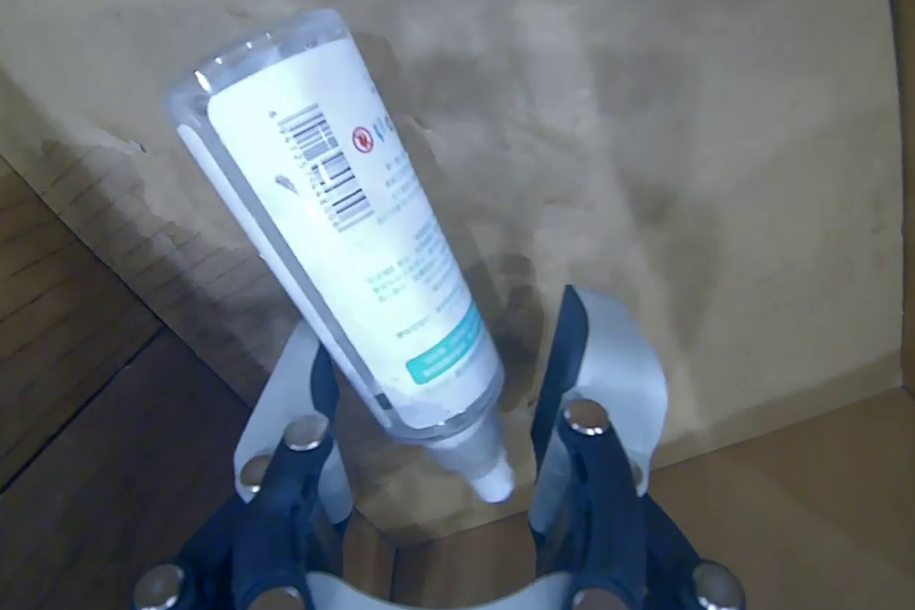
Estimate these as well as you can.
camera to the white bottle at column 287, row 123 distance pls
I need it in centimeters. Maybe 7.4 cm.
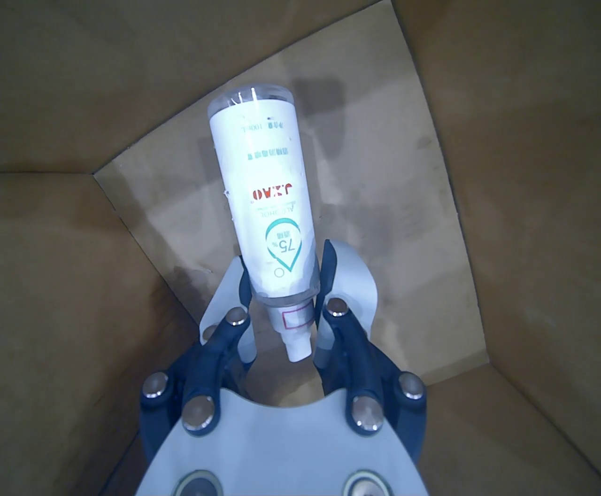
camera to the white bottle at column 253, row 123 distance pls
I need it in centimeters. Maybe 8.1 cm.
